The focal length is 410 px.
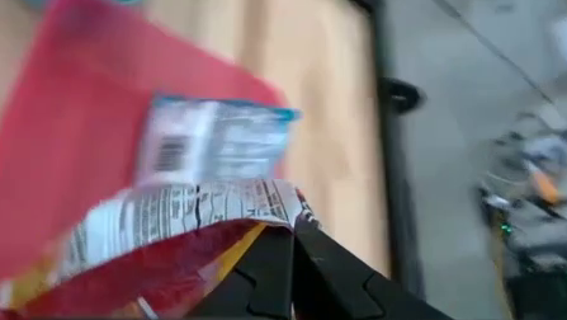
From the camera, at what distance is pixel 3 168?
24.8cm

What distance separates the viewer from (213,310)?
60 millimetres

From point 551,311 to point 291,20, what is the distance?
2.71 m

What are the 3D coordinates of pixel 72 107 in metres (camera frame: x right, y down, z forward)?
(-0.153, -0.038, 0.290)

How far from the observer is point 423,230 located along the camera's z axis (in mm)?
2289

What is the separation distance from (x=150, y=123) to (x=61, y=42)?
8.2 centimetres

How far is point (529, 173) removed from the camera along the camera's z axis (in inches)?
128.50

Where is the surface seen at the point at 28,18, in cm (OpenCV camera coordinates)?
(-18.8, -10.4, 29.2)

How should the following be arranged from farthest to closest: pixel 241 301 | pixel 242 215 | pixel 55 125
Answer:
pixel 55 125 → pixel 242 215 → pixel 241 301

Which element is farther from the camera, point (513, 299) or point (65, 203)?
point (513, 299)

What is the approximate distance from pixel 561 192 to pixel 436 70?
1.36 meters

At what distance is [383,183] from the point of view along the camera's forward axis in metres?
0.53

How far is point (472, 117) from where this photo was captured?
3281 mm

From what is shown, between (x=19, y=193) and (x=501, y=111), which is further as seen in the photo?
(x=501, y=111)

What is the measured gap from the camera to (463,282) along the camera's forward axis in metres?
2.38

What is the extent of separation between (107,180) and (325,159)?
247mm

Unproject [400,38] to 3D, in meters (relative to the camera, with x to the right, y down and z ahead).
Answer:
(0.801, -0.837, 2.936)

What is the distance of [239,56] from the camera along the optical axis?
1.410 ft

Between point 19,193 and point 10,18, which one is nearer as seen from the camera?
point 19,193

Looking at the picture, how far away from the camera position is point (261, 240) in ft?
0.29

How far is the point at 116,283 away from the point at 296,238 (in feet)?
0.17

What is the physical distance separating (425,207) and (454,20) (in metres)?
2.15

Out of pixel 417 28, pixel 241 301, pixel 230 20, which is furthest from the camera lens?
pixel 417 28
